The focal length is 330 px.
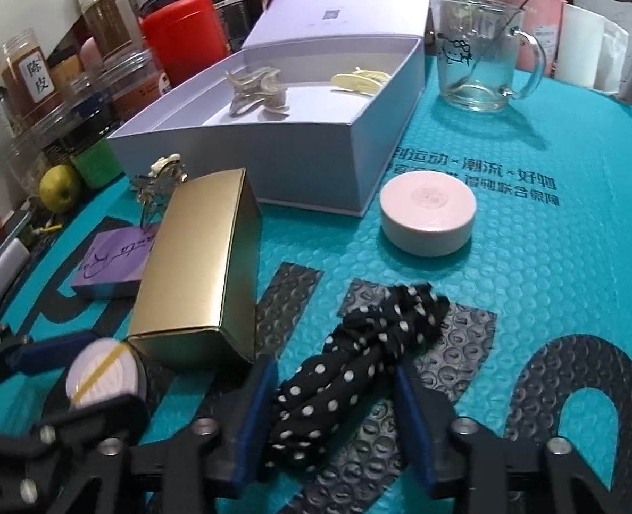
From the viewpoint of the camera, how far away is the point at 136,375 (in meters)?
0.128

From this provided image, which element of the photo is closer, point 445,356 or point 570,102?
point 445,356

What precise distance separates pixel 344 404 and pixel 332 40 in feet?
1.153

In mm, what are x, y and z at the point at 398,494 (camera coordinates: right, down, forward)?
(28, 84, 91)

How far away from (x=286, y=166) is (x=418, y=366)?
0.125 metres

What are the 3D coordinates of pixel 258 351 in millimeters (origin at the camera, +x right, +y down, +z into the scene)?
(-26, 42, 140)

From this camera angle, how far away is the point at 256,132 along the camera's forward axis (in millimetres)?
169

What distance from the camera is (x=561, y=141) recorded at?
0.691ft

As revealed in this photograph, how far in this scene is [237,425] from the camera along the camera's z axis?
76mm

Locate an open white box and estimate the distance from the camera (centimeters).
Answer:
[288, 157], 17.4 centimeters

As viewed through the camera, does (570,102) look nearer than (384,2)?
Yes

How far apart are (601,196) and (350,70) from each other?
0.921 feet

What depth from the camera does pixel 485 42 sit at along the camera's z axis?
0.202 metres

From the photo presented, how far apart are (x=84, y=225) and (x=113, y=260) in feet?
0.402

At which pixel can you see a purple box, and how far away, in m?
(113, 258), 0.184 m

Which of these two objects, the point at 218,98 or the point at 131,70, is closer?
the point at 131,70

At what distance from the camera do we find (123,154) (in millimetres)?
235

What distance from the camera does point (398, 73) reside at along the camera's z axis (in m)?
0.197

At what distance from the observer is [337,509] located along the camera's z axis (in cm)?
9.1

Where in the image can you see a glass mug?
[479, 50]

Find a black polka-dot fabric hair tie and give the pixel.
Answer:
(341, 370)

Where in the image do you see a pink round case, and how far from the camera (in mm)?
(427, 211), 149 mm

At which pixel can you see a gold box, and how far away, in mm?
(198, 279), 125 mm
